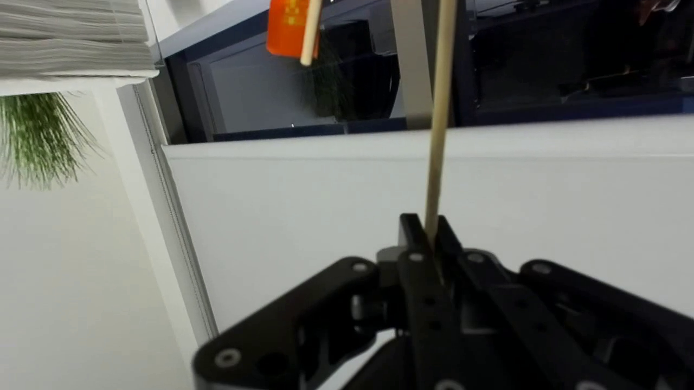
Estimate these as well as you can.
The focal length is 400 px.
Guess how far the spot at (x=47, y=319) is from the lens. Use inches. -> 47.3
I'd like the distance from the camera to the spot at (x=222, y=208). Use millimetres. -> 1000
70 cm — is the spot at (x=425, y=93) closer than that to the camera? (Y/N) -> Y
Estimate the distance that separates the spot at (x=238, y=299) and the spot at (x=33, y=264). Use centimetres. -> 61.1
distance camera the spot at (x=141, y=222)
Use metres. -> 1.310
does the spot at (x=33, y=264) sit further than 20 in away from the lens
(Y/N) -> Y
